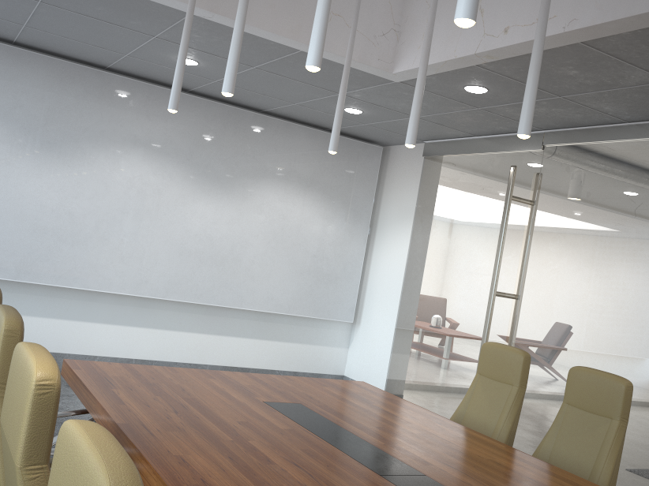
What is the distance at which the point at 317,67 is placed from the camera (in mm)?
3110

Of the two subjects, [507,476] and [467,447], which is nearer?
[507,476]

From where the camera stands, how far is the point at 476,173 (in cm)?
823

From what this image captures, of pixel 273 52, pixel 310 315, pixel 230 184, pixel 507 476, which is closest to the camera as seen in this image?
pixel 507 476

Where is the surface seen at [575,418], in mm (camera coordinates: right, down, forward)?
(1567, 1099, 4462)

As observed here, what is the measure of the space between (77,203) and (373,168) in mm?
4010

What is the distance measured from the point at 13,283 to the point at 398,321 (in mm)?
4643

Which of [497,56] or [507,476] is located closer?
[507,476]

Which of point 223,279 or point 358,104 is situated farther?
point 223,279

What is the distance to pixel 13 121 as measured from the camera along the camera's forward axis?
7331mm

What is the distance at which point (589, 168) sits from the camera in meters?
6.88

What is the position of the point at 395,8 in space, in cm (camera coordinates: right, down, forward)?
(61, -205, 610)

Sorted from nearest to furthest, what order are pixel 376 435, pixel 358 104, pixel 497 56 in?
pixel 376 435 < pixel 497 56 < pixel 358 104

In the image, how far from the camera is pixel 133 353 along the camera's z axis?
839cm

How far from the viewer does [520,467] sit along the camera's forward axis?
3733mm

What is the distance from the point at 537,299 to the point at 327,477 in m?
4.74

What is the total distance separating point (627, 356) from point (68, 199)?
5.86 metres

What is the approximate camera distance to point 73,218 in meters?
7.71

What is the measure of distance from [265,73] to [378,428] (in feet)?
13.4

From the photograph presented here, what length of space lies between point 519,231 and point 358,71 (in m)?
2.58

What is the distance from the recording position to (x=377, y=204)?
32.5ft

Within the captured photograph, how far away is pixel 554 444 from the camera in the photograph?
4.49 meters

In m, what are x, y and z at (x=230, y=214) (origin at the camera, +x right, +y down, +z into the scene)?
(-1.17, -0.36, 8.67)
